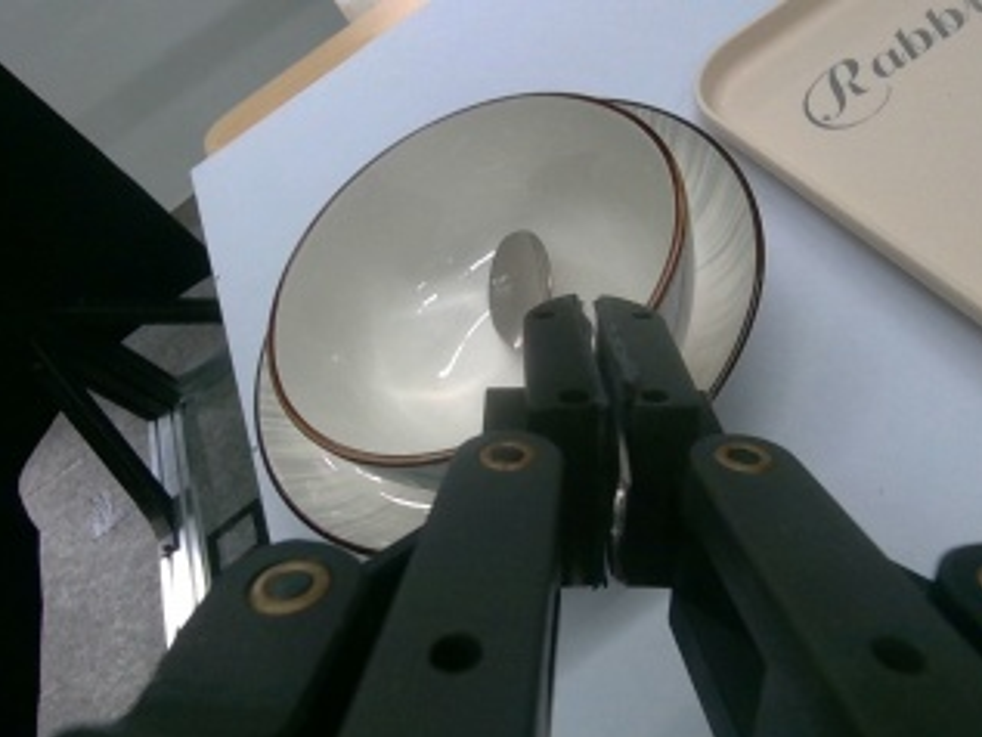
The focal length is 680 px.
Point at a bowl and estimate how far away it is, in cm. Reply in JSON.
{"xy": [540, 162], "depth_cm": 20.1}
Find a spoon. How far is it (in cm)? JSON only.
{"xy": [521, 267], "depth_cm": 20.5}
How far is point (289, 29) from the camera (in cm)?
166.5
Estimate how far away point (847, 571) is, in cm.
6.1
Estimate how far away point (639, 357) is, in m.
0.101
